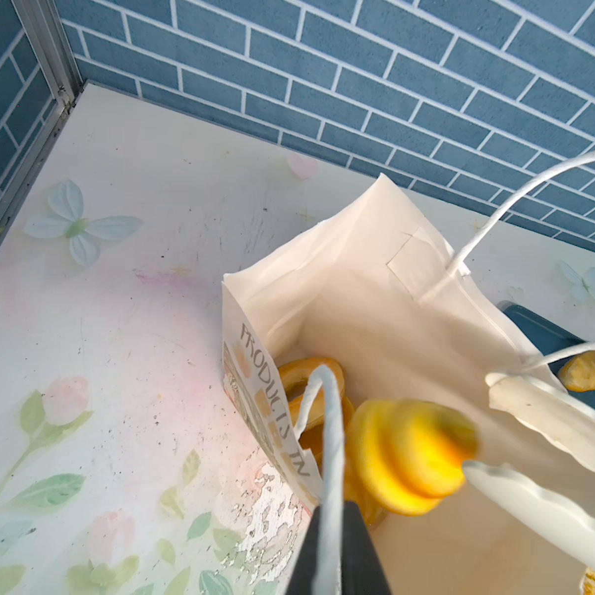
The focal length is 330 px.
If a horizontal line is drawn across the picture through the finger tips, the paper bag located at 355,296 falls above it.
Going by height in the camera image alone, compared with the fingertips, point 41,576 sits lower.
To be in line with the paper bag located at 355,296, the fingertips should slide 1.8 cm right.
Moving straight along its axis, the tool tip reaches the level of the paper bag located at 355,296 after 18.0 cm.
